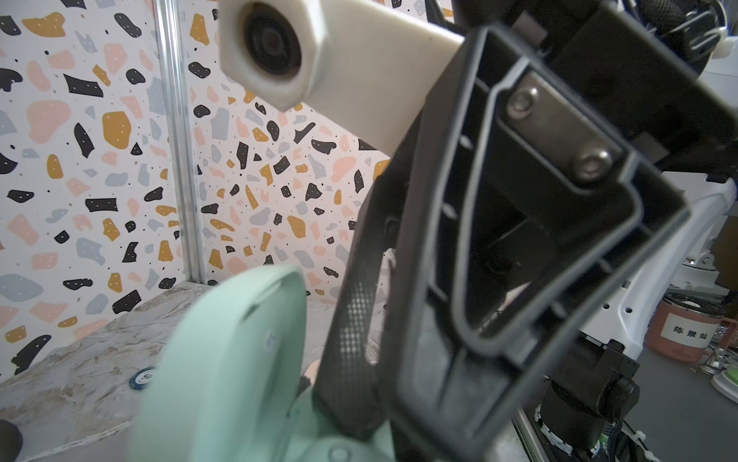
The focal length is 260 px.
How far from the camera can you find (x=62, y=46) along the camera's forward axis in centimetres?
39.6

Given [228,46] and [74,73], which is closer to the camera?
[228,46]

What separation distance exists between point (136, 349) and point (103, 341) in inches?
2.66

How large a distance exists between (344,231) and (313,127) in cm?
24.0

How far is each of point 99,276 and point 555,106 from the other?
2.280 ft

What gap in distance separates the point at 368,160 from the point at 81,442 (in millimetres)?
603

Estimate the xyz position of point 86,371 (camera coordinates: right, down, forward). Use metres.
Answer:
(-0.414, 0.177, 0.383)

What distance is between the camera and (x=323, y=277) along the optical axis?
69.2cm

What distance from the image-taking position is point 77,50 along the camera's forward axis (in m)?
0.414

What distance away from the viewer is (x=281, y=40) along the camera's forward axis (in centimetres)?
8.8

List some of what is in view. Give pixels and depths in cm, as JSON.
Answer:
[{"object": "poker chip", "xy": [143, 375], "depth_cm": 38.4}]

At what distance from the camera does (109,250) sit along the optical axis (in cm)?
49.7

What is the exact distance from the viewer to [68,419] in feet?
1.036

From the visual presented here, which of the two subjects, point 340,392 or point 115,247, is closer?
point 340,392

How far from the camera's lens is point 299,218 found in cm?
65.9

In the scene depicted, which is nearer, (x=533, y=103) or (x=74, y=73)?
(x=533, y=103)

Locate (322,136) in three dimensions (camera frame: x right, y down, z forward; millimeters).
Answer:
(-98, -233, 604)

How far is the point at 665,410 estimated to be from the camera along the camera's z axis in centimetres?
40.8
